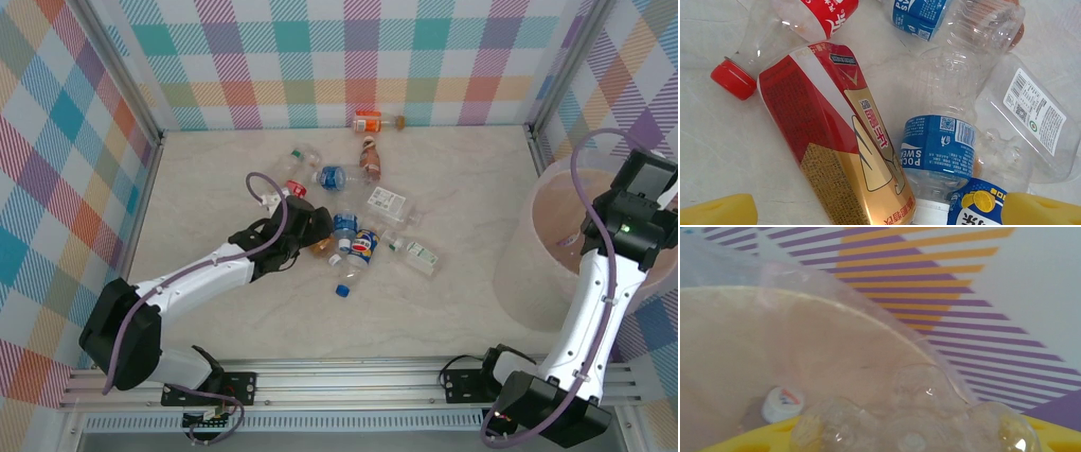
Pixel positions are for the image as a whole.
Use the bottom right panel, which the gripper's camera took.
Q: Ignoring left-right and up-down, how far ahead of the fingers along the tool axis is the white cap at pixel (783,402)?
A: 11.9 cm
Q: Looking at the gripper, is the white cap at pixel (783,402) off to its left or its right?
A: left
